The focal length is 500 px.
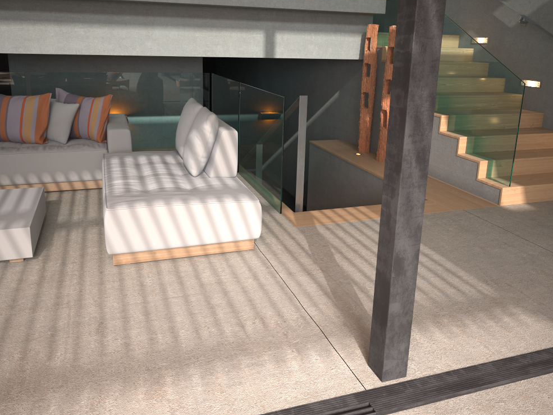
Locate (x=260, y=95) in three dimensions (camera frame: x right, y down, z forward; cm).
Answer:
(-14, -102, 443)

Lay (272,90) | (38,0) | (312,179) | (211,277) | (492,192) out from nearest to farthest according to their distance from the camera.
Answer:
1. (211,277)
2. (492,192)
3. (38,0)
4. (312,179)
5. (272,90)

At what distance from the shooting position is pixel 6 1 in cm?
492

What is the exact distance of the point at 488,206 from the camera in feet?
14.9

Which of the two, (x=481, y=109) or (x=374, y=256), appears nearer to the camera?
(x=374, y=256)

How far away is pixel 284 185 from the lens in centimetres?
1005

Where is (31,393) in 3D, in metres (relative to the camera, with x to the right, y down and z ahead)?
(-0.99, 0.75, 2.08)

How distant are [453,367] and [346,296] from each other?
740mm

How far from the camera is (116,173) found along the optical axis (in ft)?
12.3

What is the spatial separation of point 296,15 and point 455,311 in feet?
14.4

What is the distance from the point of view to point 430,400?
2111 millimetres

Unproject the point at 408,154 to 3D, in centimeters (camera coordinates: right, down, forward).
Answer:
(50, -20, 188)

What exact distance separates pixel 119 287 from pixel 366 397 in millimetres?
1551

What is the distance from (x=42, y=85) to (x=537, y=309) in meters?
5.49

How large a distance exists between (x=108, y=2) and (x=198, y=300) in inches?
154

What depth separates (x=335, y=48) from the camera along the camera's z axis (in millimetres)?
6243

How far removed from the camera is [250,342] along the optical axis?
2448 mm

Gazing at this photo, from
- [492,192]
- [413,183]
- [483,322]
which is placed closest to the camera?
[413,183]

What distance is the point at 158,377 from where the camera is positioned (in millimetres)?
2192

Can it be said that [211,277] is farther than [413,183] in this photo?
Yes

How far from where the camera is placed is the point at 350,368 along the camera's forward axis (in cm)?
229

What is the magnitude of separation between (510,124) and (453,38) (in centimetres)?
119

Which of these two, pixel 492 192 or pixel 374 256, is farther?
pixel 492 192
